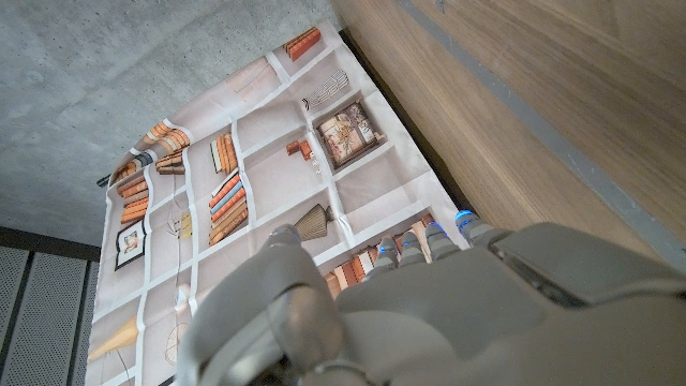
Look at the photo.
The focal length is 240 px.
For this image, is the camera closer to the printed bookshelf backdrop @ (x=247, y=193) or not, when compared with point (x=538, y=196)? Reply YES or NO.
NO.

What is the distance between the camera and point (x=265, y=173)? (Unit: meters) Just the number.
0.592

Give me the range from the camera to point (x=543, y=176). (Unit: meters) Just the number.
0.224

